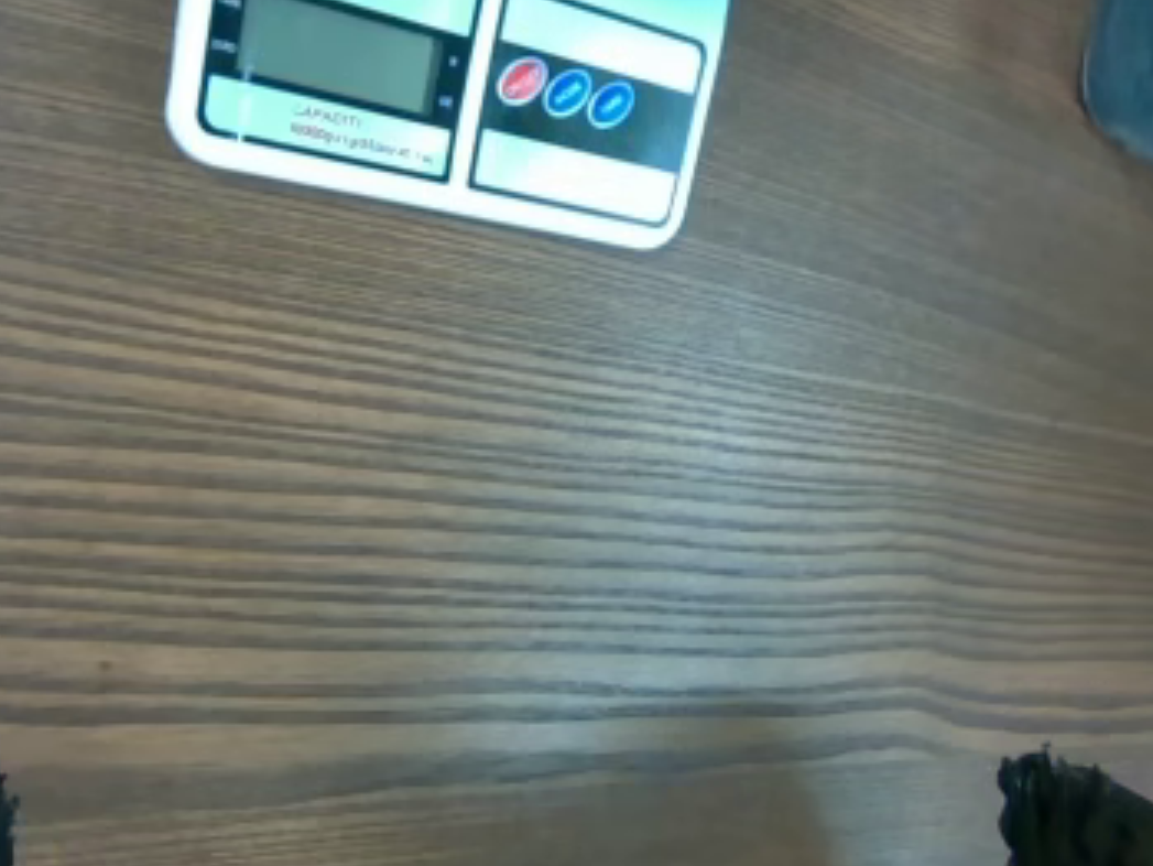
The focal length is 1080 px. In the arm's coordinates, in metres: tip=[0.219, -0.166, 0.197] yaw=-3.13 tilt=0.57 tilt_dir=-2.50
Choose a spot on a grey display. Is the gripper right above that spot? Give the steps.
Grey display: at (325, 51)
Going straight down, the gripper lands at: (151, 463)
Gap right in the picture ≈ 0.041 m
Gap up in the picture ≈ 0.106 m
Picture right, in the arm's axes = (cos(yaw), sin(yaw)) = (cos(-3.13), sin(-3.13)) = (-1.000, -0.012)
Picture up, in the arm's axes = (-sin(yaw), cos(yaw)) = (0.012, -1.000)
Move = gap right × picture right + gap up × picture up = 0.041 × (-1.000, -0.012) + 0.106 × (0.012, -1.000) = (-0.040, -0.106) m
New position = tip + move = (0.219, -0.166) + (-0.040, -0.106) = (0.179, -0.272) m
Distance to move = √((-0.040)² + (-0.106)²) = 0.113 m
Lined up (within 0.02 m)? 0.113 ≥ 0.02, so no
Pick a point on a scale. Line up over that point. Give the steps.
Scale: at (450, 18)
Going straight down, the gripper lands at: (151, 463)
Gap right in the picture ≈ 0.074 m
Gap up in the picture ≈ 0.117 m
Picture right, in the arm's axes = (cos(yaw), sin(yaw)) = (cos(-3.13), sin(-3.13)) = (-1.000, -0.012)
Picture up, in the arm's axes = (-sin(yaw), cos(yaw)) = (0.012, -1.000)
Move = gap right × picture right + gap up × picture up = 0.074 × (-1.000, -0.012) + 0.117 × (0.012, -1.000) = (-0.073, -0.118) m
New position = tip + move = (0.219, -0.166) + (-0.073, -0.118) = (0.146, -0.284) m
Distance to move = √((-0.073)² + (-0.118)²) = 0.139 m
Lined up before the move (within 0.02 m)? 0.139 ≥ 0.02, so no
